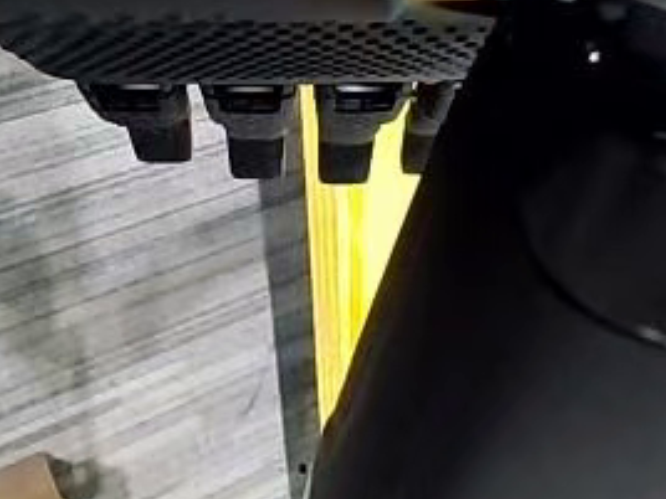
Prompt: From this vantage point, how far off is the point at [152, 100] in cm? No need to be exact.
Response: 13

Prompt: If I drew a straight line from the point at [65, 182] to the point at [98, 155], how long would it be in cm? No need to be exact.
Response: 4

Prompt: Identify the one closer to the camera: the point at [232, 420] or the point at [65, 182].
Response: point at [65, 182]

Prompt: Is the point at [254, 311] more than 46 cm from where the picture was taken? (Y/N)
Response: Y

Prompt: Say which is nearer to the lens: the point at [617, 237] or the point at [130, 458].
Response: point at [617, 237]

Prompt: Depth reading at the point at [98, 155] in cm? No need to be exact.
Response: 65

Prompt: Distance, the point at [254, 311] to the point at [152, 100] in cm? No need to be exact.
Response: 72

